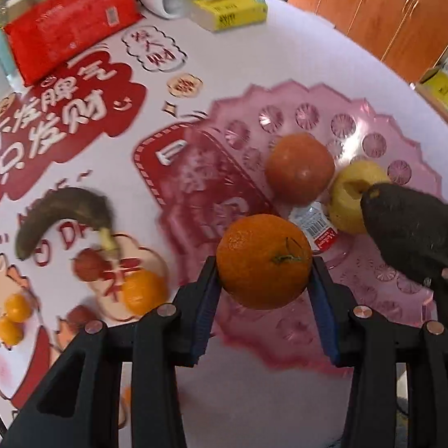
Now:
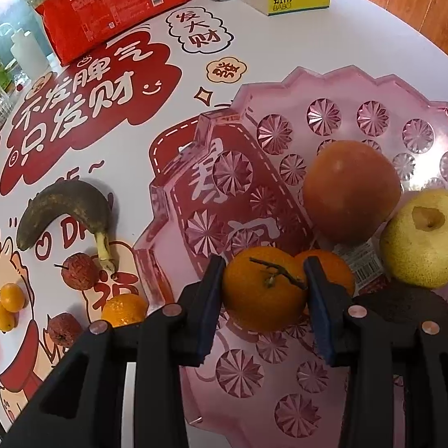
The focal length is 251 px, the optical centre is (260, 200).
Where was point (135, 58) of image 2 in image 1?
[100, 77]
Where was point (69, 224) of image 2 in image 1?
[66, 228]
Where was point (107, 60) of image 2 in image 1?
[73, 79]
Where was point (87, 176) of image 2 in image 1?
[76, 184]
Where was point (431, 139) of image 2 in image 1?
[354, 126]
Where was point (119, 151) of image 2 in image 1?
[103, 160]
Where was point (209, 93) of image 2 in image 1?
[174, 107]
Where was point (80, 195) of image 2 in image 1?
[81, 198]
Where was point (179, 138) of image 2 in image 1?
[157, 145]
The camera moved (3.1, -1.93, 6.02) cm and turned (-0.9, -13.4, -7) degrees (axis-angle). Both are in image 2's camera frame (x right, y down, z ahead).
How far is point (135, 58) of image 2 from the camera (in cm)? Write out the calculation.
In image 1: (100, 77)
Lens distortion: too large to triangulate
Depth ≈ 29.9 cm
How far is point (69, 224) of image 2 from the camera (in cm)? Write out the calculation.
In image 1: (66, 228)
Lens distortion: too large to triangulate
Depth ≈ 19.2 cm
